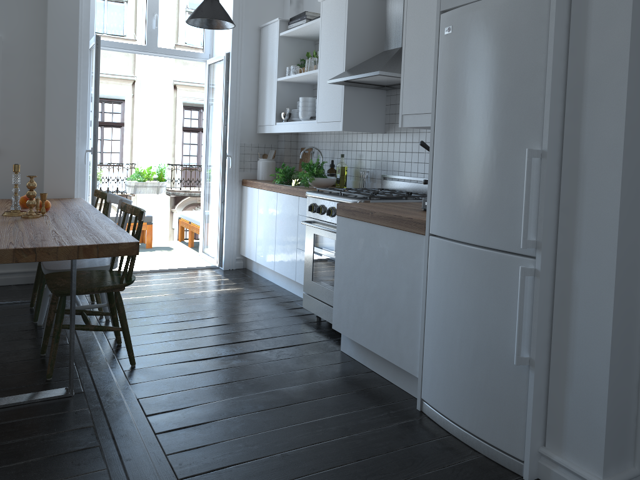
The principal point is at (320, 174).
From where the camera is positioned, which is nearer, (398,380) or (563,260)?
(563,260)

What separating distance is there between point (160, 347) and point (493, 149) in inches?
86.7

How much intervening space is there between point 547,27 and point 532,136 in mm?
389

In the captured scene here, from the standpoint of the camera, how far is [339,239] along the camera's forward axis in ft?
10.4

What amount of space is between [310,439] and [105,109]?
11.8 m

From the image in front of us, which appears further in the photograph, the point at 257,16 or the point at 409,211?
the point at 257,16

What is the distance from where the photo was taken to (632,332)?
187 cm

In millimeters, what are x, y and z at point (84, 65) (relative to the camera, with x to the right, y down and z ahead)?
(-1964, -903, 4582)

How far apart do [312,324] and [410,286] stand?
1325 millimetres

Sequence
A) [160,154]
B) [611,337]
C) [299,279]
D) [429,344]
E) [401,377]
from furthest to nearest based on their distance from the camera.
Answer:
[160,154]
[299,279]
[401,377]
[429,344]
[611,337]

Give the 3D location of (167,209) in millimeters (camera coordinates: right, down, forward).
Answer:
(-3684, 851, 13269)

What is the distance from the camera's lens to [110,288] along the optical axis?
111 inches

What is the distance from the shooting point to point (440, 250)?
2.40 meters

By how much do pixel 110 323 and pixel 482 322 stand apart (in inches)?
97.4

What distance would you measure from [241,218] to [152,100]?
8.48 m

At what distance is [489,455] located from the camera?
2.14 meters

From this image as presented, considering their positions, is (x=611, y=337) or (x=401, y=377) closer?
(x=611, y=337)

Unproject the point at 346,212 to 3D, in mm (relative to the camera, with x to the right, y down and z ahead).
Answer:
(149, 216, 3093)

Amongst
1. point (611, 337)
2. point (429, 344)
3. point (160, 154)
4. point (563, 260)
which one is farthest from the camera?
point (160, 154)

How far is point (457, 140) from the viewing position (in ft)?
7.58

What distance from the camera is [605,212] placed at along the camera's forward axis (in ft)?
6.02

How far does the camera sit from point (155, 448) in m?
2.11

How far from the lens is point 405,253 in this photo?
2641 mm
